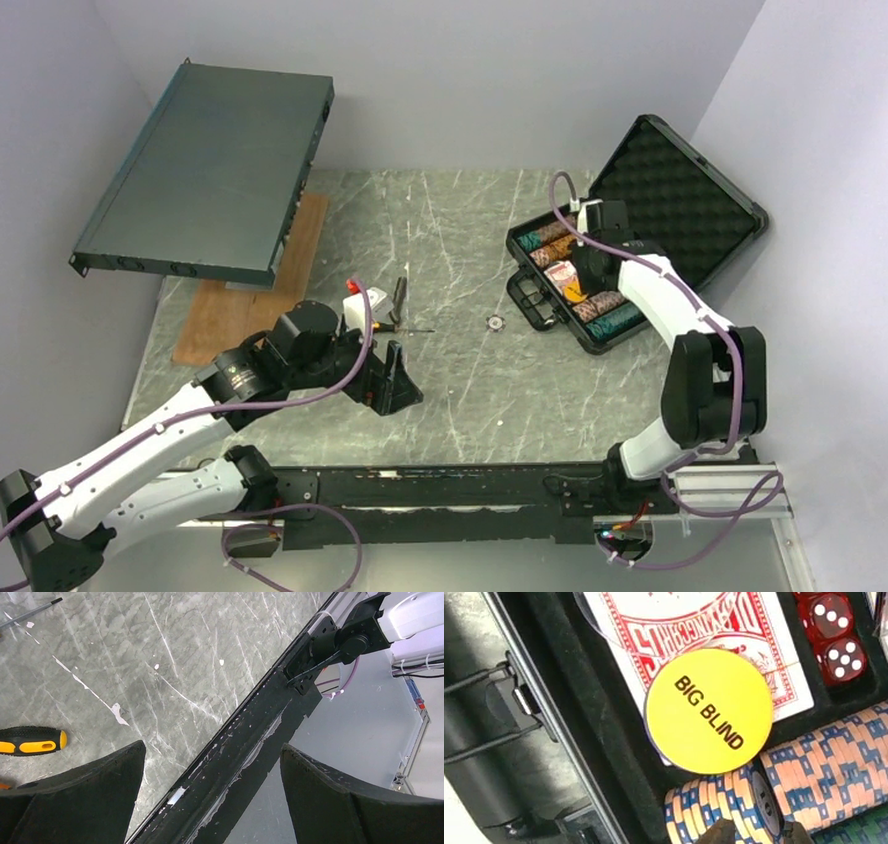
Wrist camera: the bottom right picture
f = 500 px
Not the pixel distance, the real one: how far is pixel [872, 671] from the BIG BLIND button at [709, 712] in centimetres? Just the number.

7.1

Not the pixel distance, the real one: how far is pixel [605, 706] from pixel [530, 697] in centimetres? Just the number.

2.4

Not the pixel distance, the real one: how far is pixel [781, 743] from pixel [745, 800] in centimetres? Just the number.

3.0

